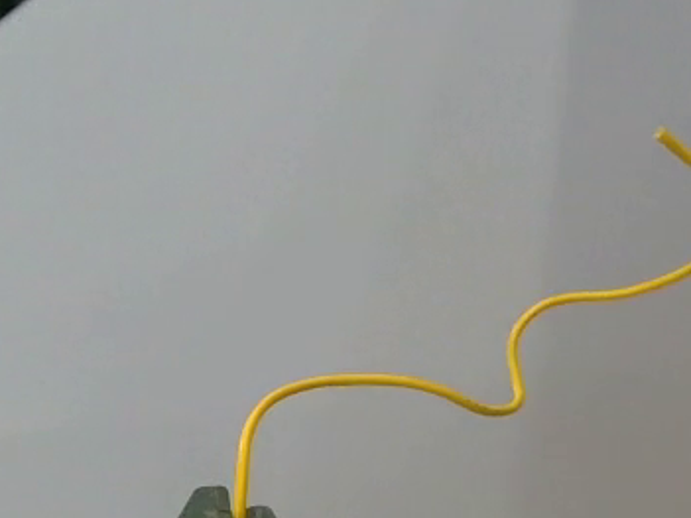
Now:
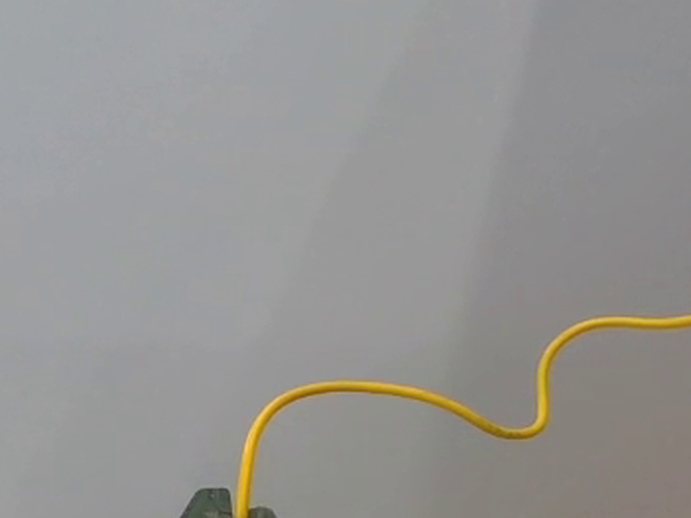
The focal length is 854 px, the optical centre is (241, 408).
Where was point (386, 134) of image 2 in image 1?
[433, 171]
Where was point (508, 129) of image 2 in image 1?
[560, 145]
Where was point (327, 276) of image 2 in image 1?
[390, 322]
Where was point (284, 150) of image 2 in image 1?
[330, 203]
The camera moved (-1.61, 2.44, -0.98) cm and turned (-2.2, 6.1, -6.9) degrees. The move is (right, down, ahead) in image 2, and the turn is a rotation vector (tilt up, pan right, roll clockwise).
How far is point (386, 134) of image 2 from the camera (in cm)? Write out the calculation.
Match in image 1: (433, 171)
Lens distortion: small
With the camera's turn undone = (433, 171) rotated by (2.2, -6.1, 6.9) degrees = (370, 160)
Parallax in y = 160 − 134 = 26 px
Pixels from centre = 160 − 408 = -248 px
Depth = (focal length × move down − pixels from centre × move ahead) / parallax = (854 × 2.44 − (-248) × (-0.98)) / 26 = (2083.76 − 243.04) / 26 = 1840.72 / 26 = 70.8 cm
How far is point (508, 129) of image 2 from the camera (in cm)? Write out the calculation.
Match in image 1: (560, 145)
Lens distortion: small
With the camera's turn undone = (560, 145) rotated by (2.2, -6.1, 6.9) degrees = (493, 153)
Parallax in y = 153 − 129 = 24 px
Pixels from centre = 153 − 408 = -255 px
Depth = (focal length × move down − pixels from centre × move ahead) / parallax = (854 × 2.44 − (-255) × (-0.98)) / 24 = (2083.76 − 249.9) / 24 = 1833.86 / 24 = 76.4 cm
